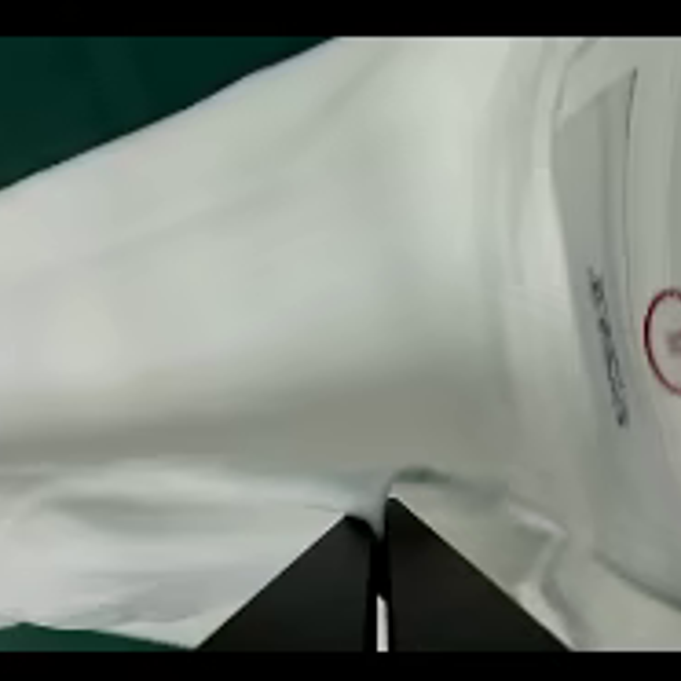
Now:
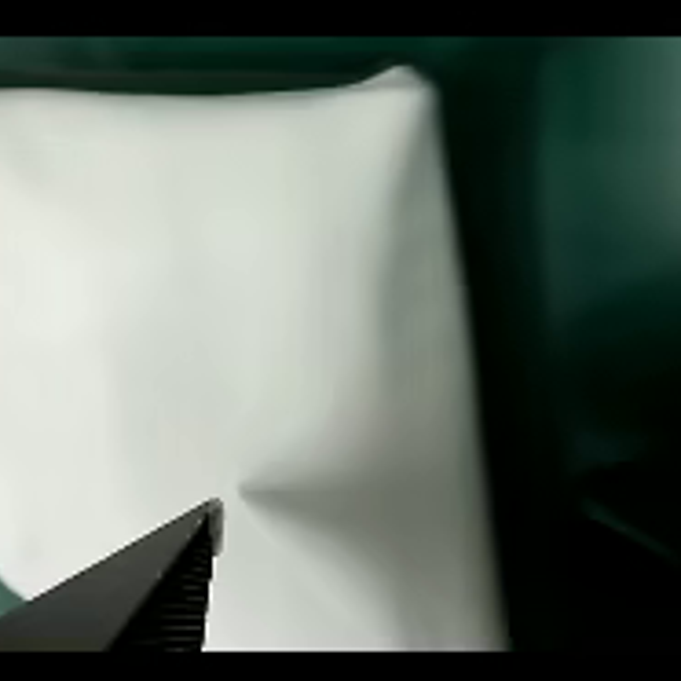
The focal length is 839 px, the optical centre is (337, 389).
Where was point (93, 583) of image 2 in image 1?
on the gripper
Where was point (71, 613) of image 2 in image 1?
on the gripper
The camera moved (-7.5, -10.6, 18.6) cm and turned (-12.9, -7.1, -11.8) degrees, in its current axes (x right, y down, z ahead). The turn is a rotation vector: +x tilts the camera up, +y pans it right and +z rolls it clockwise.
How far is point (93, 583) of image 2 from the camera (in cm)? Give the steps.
In image 1: it moves with the camera, so can't triangulate
Depth ≈ 13.0 cm
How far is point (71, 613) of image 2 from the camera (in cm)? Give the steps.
In image 1: it moves with the camera, so can't triangulate
Depth ≈ 12.1 cm
